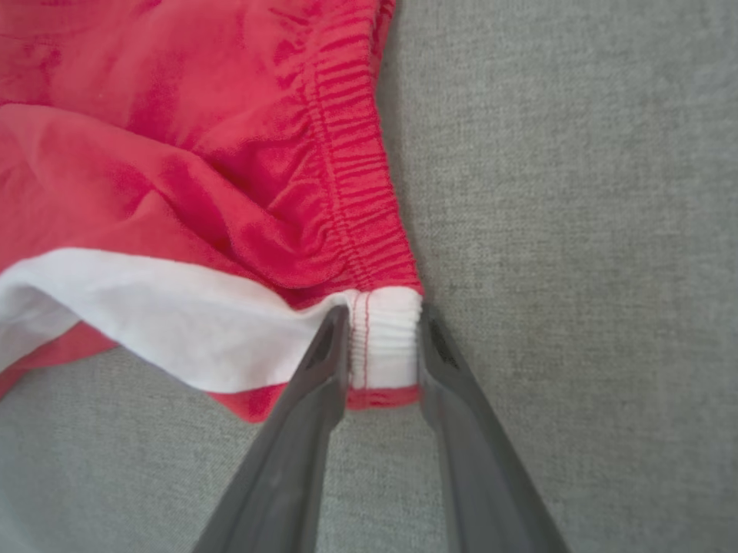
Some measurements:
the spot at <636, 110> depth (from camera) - 3.1 inches.
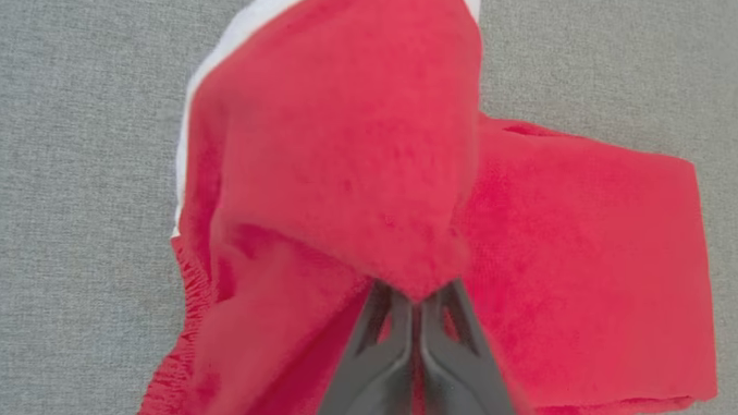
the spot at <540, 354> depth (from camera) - 9.6 inches.
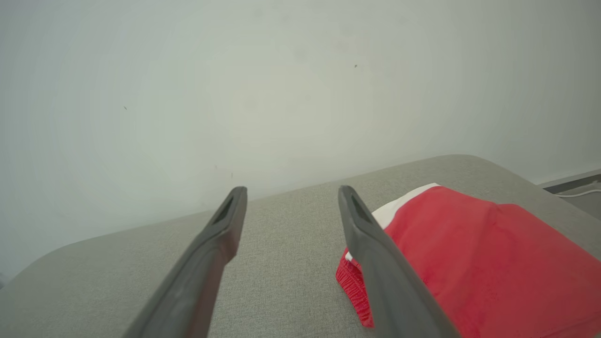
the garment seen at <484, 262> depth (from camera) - 8.3 inches.
